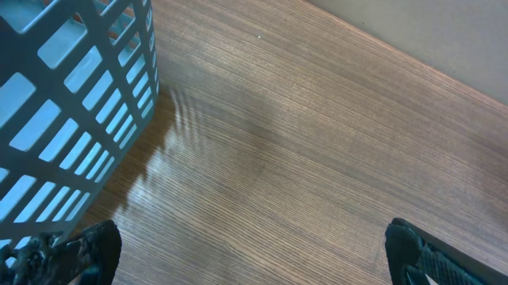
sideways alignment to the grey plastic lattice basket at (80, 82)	Left 100 mm.
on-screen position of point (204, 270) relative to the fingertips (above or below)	Below.
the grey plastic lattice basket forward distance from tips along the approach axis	76 mm.
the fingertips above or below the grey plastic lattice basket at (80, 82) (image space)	Below.
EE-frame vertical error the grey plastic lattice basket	Up 39 mm.
